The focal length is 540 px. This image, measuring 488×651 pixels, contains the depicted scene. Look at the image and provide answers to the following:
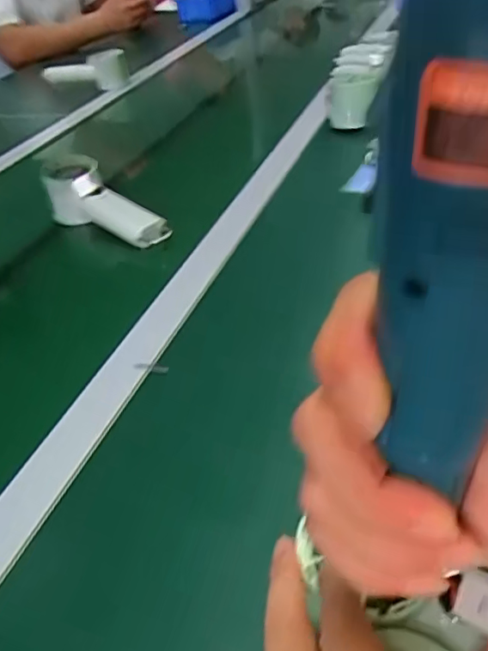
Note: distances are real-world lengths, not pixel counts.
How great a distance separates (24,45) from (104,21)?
208 mm

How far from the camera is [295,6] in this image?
67.50 inches

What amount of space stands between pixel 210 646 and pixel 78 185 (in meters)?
0.504

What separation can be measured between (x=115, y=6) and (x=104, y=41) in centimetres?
8.8

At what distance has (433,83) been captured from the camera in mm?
88

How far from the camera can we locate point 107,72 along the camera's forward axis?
1.083 m

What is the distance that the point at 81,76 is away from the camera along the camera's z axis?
1.093 metres

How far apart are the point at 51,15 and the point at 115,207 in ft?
4.218

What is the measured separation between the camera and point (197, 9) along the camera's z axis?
4.764 ft

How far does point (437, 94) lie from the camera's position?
88 millimetres

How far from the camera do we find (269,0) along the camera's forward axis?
1.652 m

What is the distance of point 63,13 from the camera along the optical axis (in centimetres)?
160.2

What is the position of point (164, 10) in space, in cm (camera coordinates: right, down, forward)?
(-23.0, -91.2, 161.4)

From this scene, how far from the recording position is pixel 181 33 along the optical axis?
1507 millimetres

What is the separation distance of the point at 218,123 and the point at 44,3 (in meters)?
0.612

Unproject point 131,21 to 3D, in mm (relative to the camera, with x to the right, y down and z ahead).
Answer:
(-289, -783, 1438)

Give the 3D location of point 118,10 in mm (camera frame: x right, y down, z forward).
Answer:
(-316, -797, 1413)
